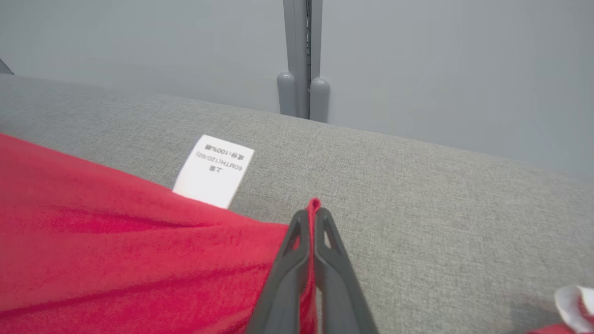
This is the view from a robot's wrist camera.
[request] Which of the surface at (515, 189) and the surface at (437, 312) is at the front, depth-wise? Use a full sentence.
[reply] Comparing the surface at (515, 189) with the surface at (437, 312), the nearer to the camera is the surface at (437, 312).
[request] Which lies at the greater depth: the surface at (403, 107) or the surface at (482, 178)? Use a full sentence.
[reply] Between the surface at (403, 107) and the surface at (482, 178), the more distant from the lens is the surface at (403, 107).
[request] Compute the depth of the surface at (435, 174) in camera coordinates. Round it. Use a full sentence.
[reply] In this image, the depth of the surface at (435, 174) is roughly 19 centimeters.
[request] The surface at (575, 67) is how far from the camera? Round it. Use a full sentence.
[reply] The scene depth at the surface at (575, 67) is 35 centimeters.
